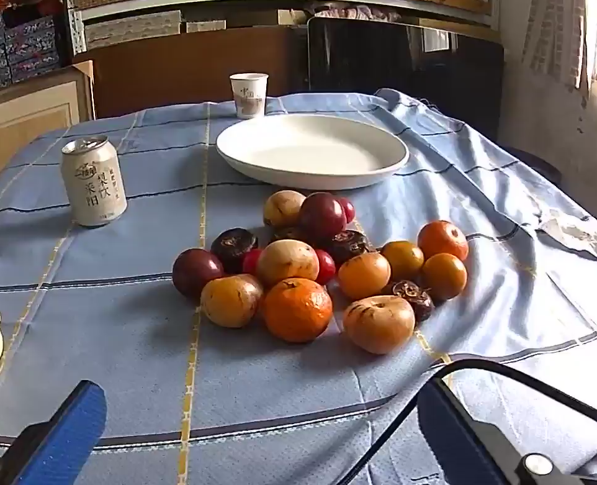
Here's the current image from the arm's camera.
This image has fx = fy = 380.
camera to the spot at 90,338 distance pls
(in centimeters) Return JSON. Answer: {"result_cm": 24.7}
Looking at this photo, what's the depth of the spot at 209,443, in centimeters? Return JSON. Answer: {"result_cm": 17.7}
Which lies at the greater depth: the spot at 185,17 or the spot at 15,165? Return JSON. Answer: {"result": "spot at 185,17"}
Tell me the distance from the viewpoint to the spot at 67,244. (in centimeters) Return JSON. Answer: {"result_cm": 35.2}
the depth at the spot at 226,308, in centimeters? Return JSON. Answer: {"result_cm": 24.8}
please estimate depth for the spot at 264,391
(in centimeters) Return JSON. Answer: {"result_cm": 21.3}
If you measured straight from the spot at 185,17 to the spot at 264,391 with a ruler, what would you get, in centimeters? Return JSON. Answer: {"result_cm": 160.0}
